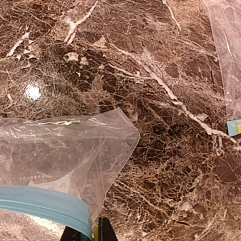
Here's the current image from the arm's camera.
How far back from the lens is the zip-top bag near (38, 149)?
about 20 cm

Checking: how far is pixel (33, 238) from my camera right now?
about 19 cm

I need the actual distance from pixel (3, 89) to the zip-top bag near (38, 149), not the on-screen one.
about 8 cm

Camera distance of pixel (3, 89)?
about 21 cm

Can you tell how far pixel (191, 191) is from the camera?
about 21 cm

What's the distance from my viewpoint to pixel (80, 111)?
about 21 cm

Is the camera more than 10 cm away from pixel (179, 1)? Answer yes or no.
yes

